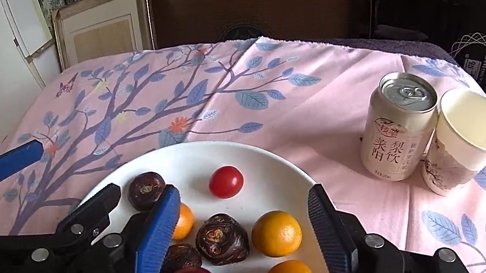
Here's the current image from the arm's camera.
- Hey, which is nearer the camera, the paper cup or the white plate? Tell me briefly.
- The paper cup is nearer.
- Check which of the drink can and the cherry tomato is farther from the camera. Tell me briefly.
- The cherry tomato is deeper.
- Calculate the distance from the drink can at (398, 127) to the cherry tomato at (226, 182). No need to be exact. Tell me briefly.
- Just about 15 cm.
